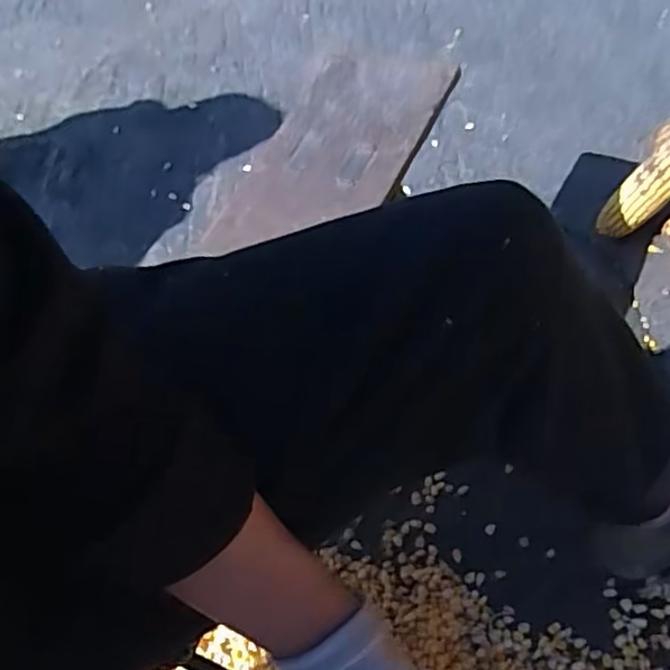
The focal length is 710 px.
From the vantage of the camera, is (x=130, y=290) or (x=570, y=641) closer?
(x=130, y=290)

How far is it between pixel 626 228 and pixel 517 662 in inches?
20.75

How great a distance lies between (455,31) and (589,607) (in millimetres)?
922

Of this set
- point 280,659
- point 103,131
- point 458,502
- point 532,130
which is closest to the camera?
point 280,659

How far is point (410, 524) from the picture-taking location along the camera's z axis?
0.713 meters

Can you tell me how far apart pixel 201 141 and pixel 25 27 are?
50.9cm

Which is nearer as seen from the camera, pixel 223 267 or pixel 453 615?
pixel 223 267

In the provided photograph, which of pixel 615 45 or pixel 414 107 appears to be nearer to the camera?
pixel 414 107

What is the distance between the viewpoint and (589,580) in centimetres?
63.9

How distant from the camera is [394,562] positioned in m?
0.690

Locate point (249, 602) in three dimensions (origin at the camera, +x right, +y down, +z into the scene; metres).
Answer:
(-0.039, 0.126, 0.331)

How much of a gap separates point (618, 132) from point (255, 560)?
2.884ft

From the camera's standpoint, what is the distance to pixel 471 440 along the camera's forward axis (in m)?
0.375

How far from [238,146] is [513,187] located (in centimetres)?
73.9

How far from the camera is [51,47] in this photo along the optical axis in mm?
1304

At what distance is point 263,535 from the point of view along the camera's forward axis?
1.079 ft

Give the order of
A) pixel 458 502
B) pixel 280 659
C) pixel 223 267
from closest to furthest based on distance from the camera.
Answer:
1. pixel 280 659
2. pixel 223 267
3. pixel 458 502

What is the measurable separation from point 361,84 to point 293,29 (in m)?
0.606

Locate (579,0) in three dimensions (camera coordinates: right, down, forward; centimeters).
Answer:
(40.9, -55.4, 117.4)

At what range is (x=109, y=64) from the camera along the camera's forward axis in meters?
1.256

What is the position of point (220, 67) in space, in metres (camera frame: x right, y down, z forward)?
(-0.182, -0.434, 1.220)

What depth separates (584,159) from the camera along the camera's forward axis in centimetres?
97.7

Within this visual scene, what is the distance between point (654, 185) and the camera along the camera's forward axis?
0.802 meters
